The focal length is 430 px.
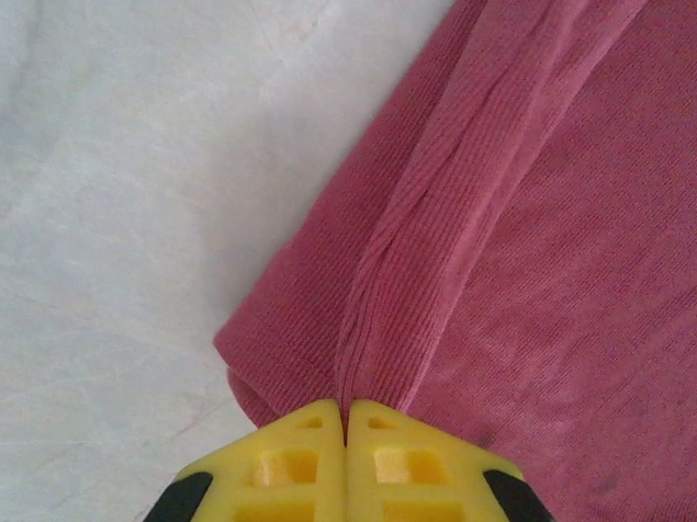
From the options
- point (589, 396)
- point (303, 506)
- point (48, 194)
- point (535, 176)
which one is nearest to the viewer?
point (303, 506)

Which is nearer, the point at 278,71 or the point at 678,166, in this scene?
the point at 278,71

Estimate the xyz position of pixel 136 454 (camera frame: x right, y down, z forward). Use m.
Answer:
(-0.083, 0.076, 0.165)

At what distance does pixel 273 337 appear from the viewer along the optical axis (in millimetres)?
137

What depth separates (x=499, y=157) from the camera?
11.7cm

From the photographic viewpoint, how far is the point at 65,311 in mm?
147

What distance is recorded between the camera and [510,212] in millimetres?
166

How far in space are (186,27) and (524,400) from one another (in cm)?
19.0

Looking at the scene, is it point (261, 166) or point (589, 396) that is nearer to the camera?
point (261, 166)

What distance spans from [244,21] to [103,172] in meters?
0.067

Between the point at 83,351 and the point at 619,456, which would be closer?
the point at 83,351

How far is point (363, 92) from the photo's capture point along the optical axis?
0.147m

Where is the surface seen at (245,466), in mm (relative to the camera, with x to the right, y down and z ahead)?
(-16, 31, 65)

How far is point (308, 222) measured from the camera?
0.149 metres

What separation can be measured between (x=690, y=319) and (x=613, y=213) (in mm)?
67

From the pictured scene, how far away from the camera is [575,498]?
0.206m

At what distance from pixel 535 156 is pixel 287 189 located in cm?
8.9

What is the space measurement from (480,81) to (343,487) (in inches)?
4.25

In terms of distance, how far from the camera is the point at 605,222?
0.176 meters

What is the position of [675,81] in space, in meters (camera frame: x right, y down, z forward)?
(0.127, -0.070, 0.168)

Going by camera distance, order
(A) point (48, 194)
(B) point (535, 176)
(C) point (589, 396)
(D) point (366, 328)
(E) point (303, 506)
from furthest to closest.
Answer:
(C) point (589, 396), (B) point (535, 176), (A) point (48, 194), (D) point (366, 328), (E) point (303, 506)

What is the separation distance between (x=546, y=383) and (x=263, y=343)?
4.89 inches

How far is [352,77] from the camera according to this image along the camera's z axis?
0.476ft
